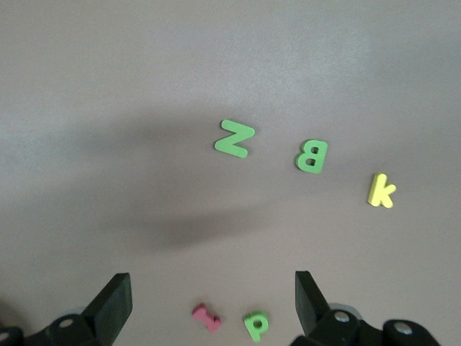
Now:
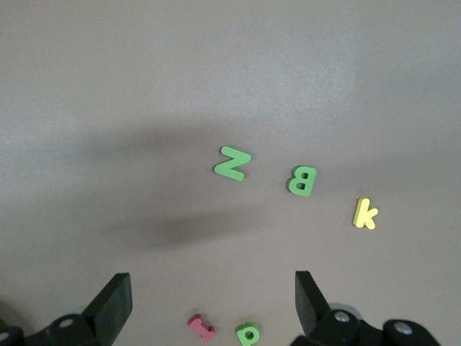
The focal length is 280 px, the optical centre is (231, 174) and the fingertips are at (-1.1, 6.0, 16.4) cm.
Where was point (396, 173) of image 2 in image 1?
[416, 145]
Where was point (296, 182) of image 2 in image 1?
[305, 158]
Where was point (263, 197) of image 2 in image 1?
[270, 175]
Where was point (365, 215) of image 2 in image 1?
[381, 193]
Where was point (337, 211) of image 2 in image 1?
[350, 189]
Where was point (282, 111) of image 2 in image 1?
[288, 79]
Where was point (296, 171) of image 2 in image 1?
[305, 145]
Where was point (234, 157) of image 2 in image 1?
[236, 132]
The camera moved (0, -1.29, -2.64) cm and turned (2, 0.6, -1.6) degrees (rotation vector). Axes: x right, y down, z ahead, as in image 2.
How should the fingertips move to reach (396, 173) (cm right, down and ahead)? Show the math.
In image 1: (416, 145)
Lens distortion: small
With the camera's turn undone = (416, 145) rotated by (-2, -0.6, 1.6) degrees = (412, 160)
Shift in x = 412 − 396 = 16 px
Pixels from centre = 412 − 231 = 181 px
Depth = (focal length × move right − pixels from centre × move ahead) ÷ shift = (280 × 0 − 181 × (-2.64)) ÷ 16 = (0 − (-477.84)) ÷ 16 = 477.84 ÷ 16 = 29.9 cm
Right of the camera ≈ 17.8 cm
Down from the camera ≈ -0.1 cm
Offset = (right, down, depth) − fingertips = (17.8, -0.1, 29.9) − (-1.1, 6.0, 16.4) = (18.9, -6.1, 13.5) cm
Would closing now pinch that exact spot? no
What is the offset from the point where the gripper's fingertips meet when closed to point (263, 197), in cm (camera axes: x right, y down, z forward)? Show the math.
In image 1: (270, 175)
Lens distortion: small
With the camera's turn undone = (270, 175) rotated by (-2, -0.6, 1.6) degrees = (267, 186)
Shift in y = 186 − 197 = -11 px
Pixels from centre = 186 − 174 = 12 px
Depth = (focal length × move down − pixels from centre × move ahead) ÷ shift = (280 × (-1.29) − 12 × (-2.64)) ÷ (-11) = (-361.2 − (-31.68)) ÷ (-11) = -329.52 ÷ (-11) = 30.0 cm
Right of the camera = (x − centre x) × depth ÷ focal length = (263 − 231) × 30.0 ÷ 280 = 3.4 cm
Down from the camera = (y − centre y) × depth ÷ focal length = (197 − 174) × 30.0 ÷ 280 = 2.5 cm
Offset = (right, down, depth) − fingertips = (3.4, 2.5, 30.0) − (-1.1, 6.0, 16.4) = (4.5, -3.5, 13.6) cm
Would closing now pinch that exact spot? no
